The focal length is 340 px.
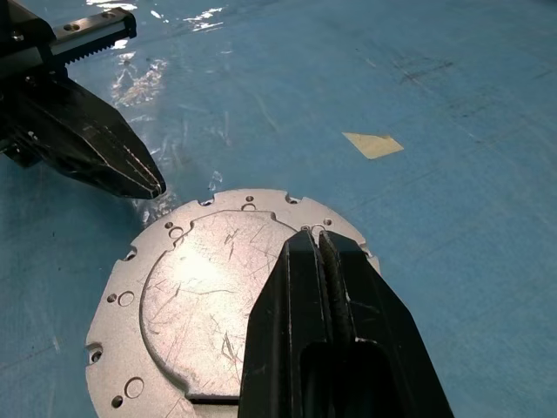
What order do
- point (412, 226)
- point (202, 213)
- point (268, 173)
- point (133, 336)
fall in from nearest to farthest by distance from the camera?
1. point (133, 336)
2. point (202, 213)
3. point (412, 226)
4. point (268, 173)

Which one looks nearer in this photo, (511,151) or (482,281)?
(482,281)

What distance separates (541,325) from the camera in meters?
0.137

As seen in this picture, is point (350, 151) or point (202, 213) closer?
point (202, 213)

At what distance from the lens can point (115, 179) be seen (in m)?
0.127

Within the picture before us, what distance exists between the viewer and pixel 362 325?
62mm

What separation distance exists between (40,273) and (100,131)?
7.9 centimetres

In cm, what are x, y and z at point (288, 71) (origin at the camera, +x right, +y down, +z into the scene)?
(1.0, -10.8, 26.7)

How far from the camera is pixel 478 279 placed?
151mm

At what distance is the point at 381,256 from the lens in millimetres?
160

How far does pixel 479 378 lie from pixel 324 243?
90 millimetres

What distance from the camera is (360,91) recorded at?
9.74 inches

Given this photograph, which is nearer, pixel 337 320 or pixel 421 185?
pixel 337 320

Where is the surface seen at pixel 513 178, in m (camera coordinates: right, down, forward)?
(0.130, -0.017, 0.187)

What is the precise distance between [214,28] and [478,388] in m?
0.335

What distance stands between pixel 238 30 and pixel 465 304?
29.5cm

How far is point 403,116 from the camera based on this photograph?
227 mm

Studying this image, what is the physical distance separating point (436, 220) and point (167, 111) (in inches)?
7.31

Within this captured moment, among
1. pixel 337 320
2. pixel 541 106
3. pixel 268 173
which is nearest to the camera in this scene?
pixel 337 320

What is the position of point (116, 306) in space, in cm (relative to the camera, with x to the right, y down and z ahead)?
(-5.2, 3.1, 11.2)

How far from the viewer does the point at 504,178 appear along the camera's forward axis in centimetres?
18.8

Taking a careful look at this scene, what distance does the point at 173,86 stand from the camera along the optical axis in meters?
0.260
